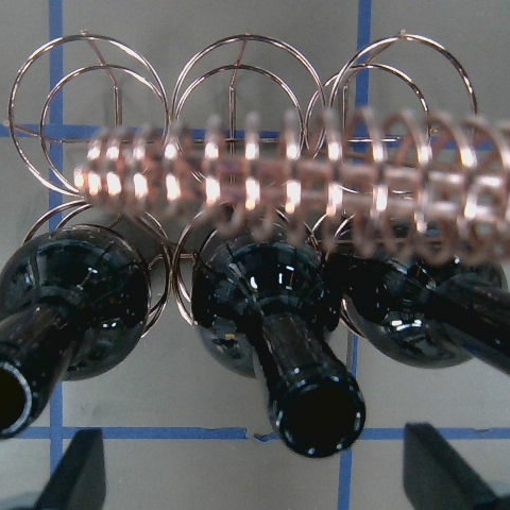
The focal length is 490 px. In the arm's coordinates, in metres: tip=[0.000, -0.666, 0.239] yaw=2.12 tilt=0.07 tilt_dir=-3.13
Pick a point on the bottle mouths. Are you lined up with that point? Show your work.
Bottle mouths: pixel (318, 409)
Going straight down, the gripper lands at: (233, 372)
Error right in the picture ≈ 0.018 m
Error up in the picture ≈ 0.014 m, ignoring height (the point only appears below the landing spot because of the viewpoint)
Picture right, in the arm's axes = (cos(yaw), sin(yaw)) = (cos(2.12), sin(2.12)) = (-0.522, 0.853)
Picture up, in the arm's axes = (-sin(yaw), cos(yaw)) = (-0.853, -0.522)
Move = error right × picture right + error up × picture up = 0.018 × (-0.522, 0.853) + 0.014 × (-0.853, -0.522) = (-0.021, 0.008) m
New position = tip + move = (0.000, -0.666) + (-0.021, 0.008) = (-0.021, -0.658) m
Length of the move = √((-0.021)² + 0.008²) = 0.022 m
Lined up (within 0.02 m)? 0.022 ≥ 0.02, so no
